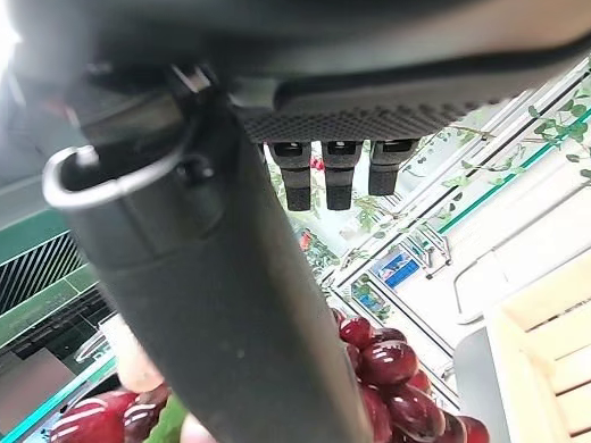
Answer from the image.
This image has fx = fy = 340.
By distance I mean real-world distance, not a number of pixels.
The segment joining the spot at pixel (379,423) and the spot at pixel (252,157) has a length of 11.8 centimetres.
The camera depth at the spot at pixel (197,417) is 7.5 centimetres.
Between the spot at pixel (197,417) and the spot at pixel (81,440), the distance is 9.8 centimetres.
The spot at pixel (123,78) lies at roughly 5.5 centimetres from the camera.
